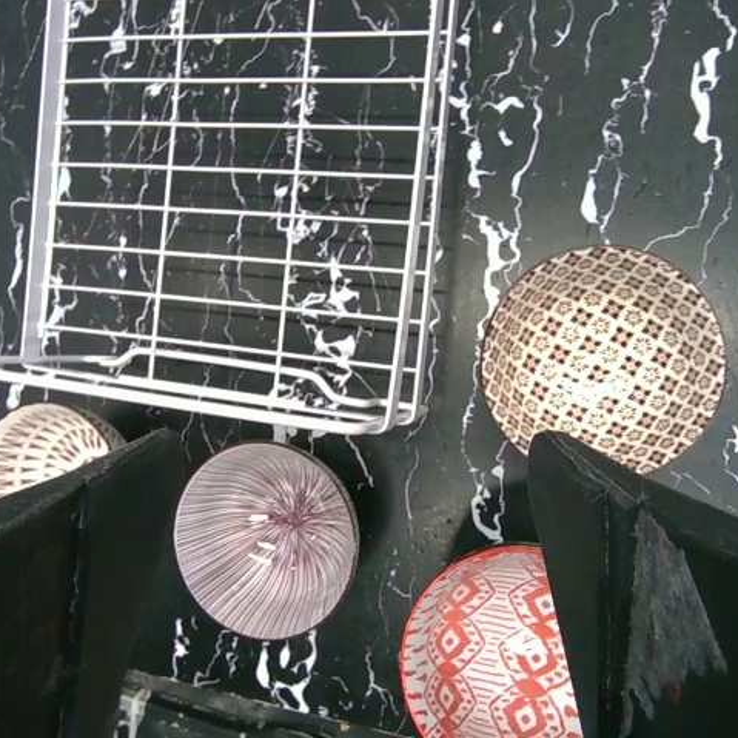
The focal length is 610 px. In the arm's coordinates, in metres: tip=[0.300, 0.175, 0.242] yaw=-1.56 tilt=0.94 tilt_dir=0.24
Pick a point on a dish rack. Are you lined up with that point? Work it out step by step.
Dish rack: at (230, 253)
Spot straight below the gripper: (474, 412)
Offset right in the picture ~ -0.163 m
Offset up in the picture ~ 0.106 m
Picture right, in the arm's axes = (cos(yaw), sin(yaw)) = (cos(-1.56), sin(-1.56)) = (0.011, -1.000)
Picture up, in the arm's axes = (-sin(yaw), cos(yaw)) = (1.000, 0.011)
Move = offset right * picture right + offset up * picture up = -0.163 * (0.011, -1.000) + 0.106 * (1.000, 0.011) = (0.104, 0.164) m
Target = tip + move = (0.300, 0.175) + (0.104, 0.164) = (0.404, 0.339) m
Length of the move = sqrt(0.104**2 + 0.164**2) = 0.194 m
Lined up (within 0.02 m)? 0.194 >= 0.02, so no
